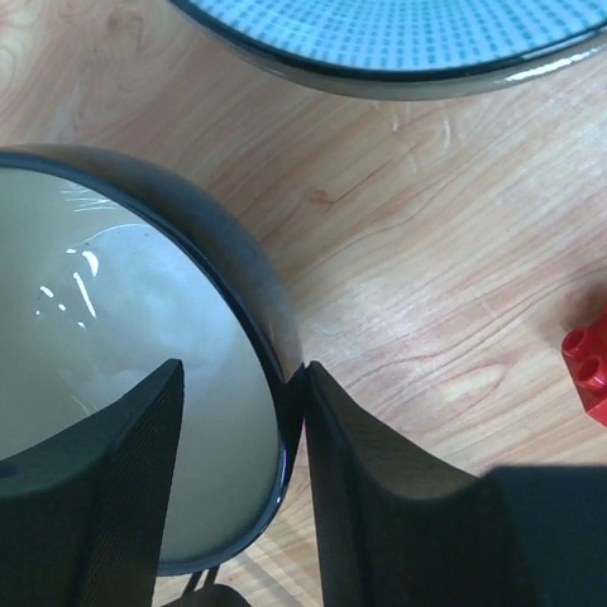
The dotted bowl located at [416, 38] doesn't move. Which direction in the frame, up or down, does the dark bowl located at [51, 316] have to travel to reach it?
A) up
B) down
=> A)
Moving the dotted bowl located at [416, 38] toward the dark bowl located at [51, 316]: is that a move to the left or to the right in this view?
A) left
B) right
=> A)
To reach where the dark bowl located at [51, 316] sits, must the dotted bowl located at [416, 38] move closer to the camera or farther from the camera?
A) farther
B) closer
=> A)
